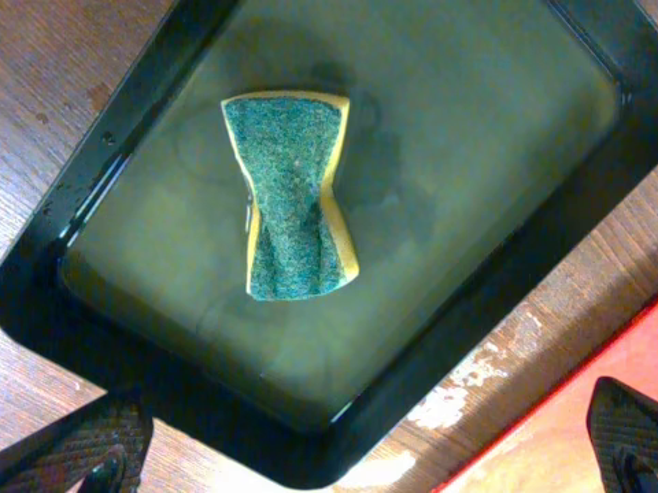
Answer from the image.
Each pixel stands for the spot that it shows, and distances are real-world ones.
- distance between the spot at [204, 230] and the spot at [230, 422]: 103mm.
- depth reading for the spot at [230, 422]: 243mm.
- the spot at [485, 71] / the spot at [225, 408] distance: 219mm.
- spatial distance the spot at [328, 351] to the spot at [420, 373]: 53mm.
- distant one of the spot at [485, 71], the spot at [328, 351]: The spot at [328, 351].
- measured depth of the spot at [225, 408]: 248mm.
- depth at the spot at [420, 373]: 228mm.
